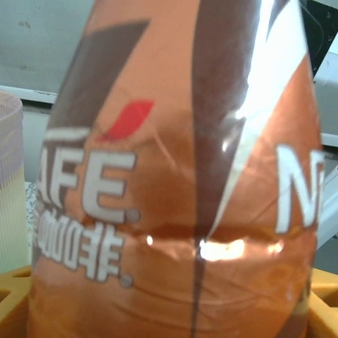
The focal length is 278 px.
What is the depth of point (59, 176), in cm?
6.0
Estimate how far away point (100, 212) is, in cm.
5.6
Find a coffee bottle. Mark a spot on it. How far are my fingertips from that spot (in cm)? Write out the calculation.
Where the fingertips would meet: pixel (158, 272), depth ≈ 9.3 cm
Coffee bottle: pixel (177, 177), depth ≈ 5.3 cm
Ahead = object depth - fingertip depth = 5.3 - 9.3 = -4.0 cm
Right of the fingertips ≈ 0.3 cm
Down from the fingertips ≈ -3.3 cm
Straight-line distance = √(ahead² + right² + down²) = √((-4.0)² + 0.3² + (-3.3)²) = 5.2 cm
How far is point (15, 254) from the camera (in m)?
0.47
